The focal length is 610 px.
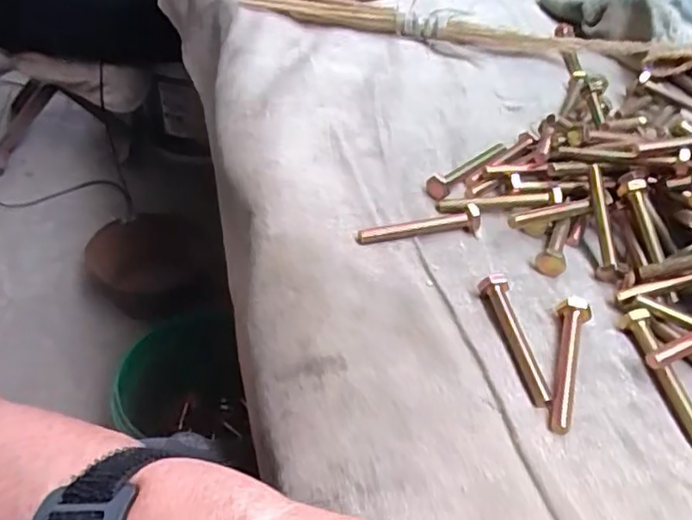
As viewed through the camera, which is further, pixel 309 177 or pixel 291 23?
pixel 291 23

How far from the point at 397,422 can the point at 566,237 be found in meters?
0.153

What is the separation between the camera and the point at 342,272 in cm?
29.4

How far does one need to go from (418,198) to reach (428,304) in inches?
3.17

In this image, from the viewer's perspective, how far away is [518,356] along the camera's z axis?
10.72 inches

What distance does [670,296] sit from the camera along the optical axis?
0.296 m

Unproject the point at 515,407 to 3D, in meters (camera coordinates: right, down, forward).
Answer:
(0.070, 0.061, 0.253)

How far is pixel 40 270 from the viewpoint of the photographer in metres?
0.944

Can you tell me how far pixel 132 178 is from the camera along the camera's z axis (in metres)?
1.146

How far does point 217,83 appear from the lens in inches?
17.80

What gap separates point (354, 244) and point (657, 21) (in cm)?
30.7

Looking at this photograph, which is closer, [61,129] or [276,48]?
[276,48]

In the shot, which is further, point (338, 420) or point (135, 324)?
point (135, 324)

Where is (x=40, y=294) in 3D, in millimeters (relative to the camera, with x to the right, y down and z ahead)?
(-462, 53, 922)

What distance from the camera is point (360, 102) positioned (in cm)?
40.8

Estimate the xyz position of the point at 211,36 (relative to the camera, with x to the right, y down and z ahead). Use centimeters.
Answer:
(-11.6, -19.3, 52.7)

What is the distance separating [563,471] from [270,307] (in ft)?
0.467

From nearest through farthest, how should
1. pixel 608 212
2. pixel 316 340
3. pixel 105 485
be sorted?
pixel 105 485, pixel 316 340, pixel 608 212

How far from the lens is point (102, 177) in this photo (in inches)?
45.87

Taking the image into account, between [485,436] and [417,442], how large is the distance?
28 mm

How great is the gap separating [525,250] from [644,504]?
13.4 cm

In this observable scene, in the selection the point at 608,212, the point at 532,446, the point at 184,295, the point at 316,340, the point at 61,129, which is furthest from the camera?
the point at 61,129

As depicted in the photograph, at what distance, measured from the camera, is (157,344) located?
83.1 cm
